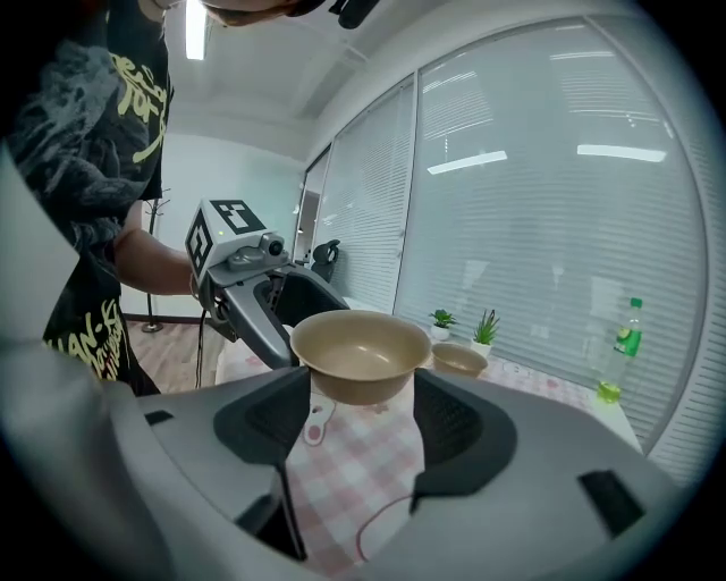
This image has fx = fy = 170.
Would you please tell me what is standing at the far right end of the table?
A plastic bottle with a green label

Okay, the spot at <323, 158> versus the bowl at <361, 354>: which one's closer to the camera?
the bowl at <361, 354>

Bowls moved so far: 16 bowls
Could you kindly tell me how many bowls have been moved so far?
16 bowls

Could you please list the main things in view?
Two bowls, two potted plants, a bottle, a checked tablecloth, grippers, a person, window blinds

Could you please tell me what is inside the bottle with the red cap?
The bottle's cap is green, not red.

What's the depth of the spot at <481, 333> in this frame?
16.0 in

